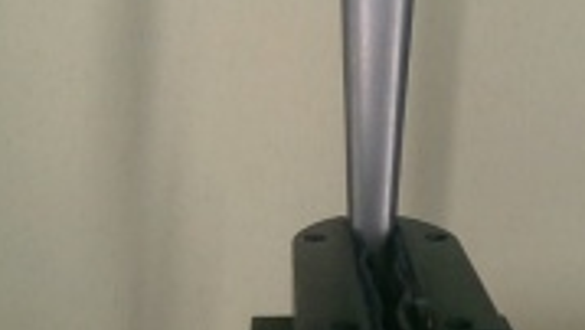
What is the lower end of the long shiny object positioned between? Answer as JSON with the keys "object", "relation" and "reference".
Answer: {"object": "long shiny object", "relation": "between", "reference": "dark gripper jaws"}
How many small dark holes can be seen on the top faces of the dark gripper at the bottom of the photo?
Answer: There are two small dark holes.
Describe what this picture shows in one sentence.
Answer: A long, silvery, tapered object stands upright between dark gripper jaws in front of a plain beige background.
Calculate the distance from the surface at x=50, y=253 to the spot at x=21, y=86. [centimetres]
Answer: I'd say 4.4 centimeters.
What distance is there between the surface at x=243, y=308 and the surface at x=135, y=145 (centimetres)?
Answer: About 5.2 centimeters apart.
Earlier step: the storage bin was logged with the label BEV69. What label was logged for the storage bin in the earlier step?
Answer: The storage bin was logged with the label BEV69.
